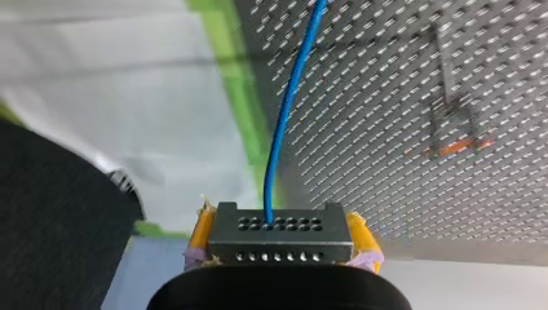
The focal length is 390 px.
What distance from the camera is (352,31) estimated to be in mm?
387

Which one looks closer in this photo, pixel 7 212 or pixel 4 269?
pixel 4 269

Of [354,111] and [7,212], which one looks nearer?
[354,111]

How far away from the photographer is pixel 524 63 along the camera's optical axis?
1.235 ft

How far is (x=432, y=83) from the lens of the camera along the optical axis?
40.9 centimetres

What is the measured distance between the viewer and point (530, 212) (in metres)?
0.509

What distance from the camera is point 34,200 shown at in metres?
0.605

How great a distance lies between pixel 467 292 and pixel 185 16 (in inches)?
25.17

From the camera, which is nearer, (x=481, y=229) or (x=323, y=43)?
(x=323, y=43)

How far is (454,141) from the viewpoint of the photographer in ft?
1.497

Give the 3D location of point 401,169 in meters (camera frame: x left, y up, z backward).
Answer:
(-0.164, -0.005, -0.507)

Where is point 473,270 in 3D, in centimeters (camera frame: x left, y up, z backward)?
(-32.0, -16.9, -63.1)

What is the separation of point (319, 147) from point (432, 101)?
149 mm

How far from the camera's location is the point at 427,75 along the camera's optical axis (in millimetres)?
404

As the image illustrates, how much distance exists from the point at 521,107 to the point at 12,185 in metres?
0.686

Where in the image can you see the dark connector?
(278, 252)

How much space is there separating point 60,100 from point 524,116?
60.3 cm

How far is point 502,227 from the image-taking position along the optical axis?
0.543m
